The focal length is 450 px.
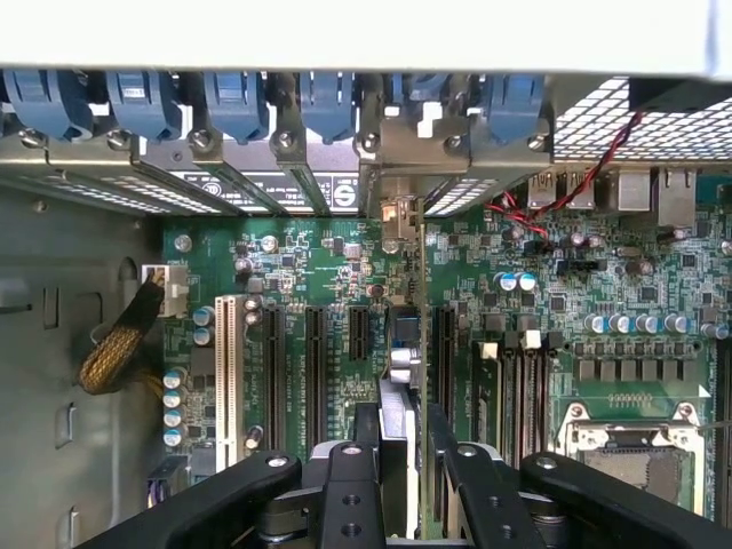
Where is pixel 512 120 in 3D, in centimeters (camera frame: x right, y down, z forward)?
(3.2, -3.5, 9.8)

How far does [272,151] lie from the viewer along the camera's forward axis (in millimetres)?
109

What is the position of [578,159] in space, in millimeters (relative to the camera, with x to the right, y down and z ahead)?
(87, -49, 183)

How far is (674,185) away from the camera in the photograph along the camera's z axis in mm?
191

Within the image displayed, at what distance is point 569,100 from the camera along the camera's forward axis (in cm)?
11.4

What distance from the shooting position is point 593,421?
0.728 feet

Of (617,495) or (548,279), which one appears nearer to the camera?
(617,495)

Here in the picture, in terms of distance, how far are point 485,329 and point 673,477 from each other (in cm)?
12.1

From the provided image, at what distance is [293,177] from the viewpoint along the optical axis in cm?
13.1

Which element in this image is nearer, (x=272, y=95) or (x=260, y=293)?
(x=272, y=95)

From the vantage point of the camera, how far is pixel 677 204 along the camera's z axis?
0.192m

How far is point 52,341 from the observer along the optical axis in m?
0.151

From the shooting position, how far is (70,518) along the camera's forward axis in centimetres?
16.2

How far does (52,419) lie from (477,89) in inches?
6.63

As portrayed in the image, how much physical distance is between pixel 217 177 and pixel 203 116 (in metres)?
0.024

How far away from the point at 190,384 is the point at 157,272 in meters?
0.059

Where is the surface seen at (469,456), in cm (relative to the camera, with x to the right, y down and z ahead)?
(2.4, 4.0, 10.2)

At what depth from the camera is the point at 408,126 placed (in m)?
0.109

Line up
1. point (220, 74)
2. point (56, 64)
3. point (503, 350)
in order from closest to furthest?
point (56, 64) < point (220, 74) < point (503, 350)

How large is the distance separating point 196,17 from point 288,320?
0.165m

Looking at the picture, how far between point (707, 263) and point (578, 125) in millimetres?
138

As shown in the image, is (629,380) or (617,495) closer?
(617,495)

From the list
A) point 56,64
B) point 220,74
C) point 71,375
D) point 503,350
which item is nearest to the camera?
point 56,64
